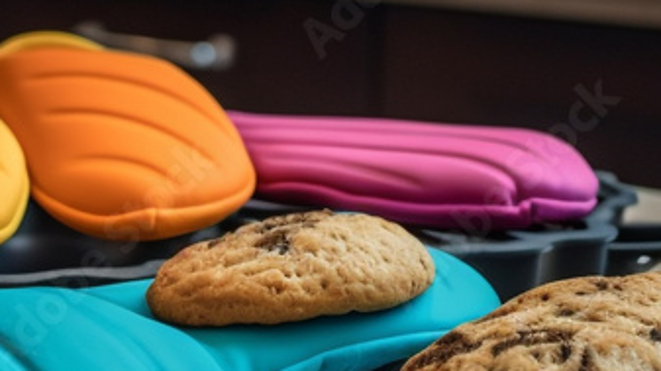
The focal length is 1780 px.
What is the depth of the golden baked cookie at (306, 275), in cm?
63.9
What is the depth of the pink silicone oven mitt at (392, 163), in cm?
78.7
